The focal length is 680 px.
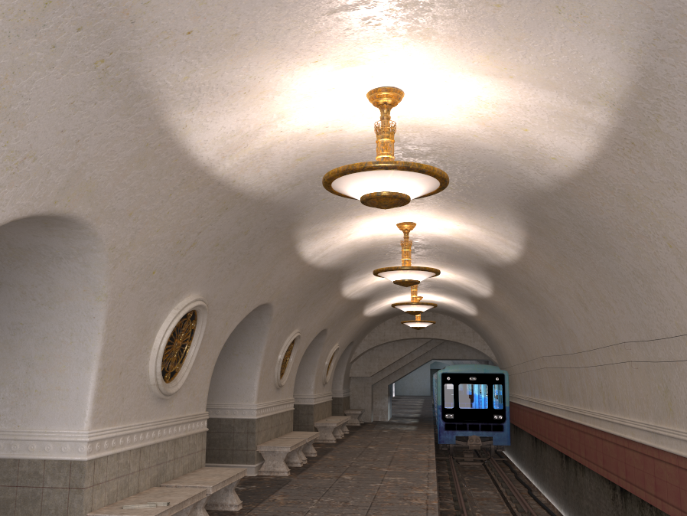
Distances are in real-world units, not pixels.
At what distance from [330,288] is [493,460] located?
10.6m

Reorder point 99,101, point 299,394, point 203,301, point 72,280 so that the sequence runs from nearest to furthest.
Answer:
point 99,101 < point 72,280 < point 203,301 < point 299,394

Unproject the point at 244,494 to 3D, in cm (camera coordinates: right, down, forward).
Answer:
(-145, 346, 987)

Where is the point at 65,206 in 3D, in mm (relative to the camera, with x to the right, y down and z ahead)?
(-1936, -359, 4714)

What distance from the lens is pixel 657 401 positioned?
24.8 feet

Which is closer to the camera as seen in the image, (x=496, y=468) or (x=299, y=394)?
(x=299, y=394)

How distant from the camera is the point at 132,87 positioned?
428cm

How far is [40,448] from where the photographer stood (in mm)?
6081

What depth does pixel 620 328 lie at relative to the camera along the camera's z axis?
27.0ft

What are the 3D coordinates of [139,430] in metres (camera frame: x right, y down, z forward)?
(-2.14, 1.81, 7.07)

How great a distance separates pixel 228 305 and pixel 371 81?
458 centimetres

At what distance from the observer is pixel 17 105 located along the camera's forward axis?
12.3ft

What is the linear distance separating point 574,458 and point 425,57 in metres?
9.46

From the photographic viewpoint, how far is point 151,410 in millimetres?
7443

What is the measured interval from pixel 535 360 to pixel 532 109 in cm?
1118

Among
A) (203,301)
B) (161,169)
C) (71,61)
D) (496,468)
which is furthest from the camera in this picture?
(496,468)

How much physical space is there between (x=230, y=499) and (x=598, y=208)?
19.0ft

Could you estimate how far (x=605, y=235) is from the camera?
22.3ft

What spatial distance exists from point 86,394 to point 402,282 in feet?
16.7

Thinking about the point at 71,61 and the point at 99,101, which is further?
the point at 99,101

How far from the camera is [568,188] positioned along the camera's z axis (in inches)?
254

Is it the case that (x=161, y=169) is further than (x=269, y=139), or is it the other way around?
(x=269, y=139)

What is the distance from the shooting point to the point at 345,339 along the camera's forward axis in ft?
67.4
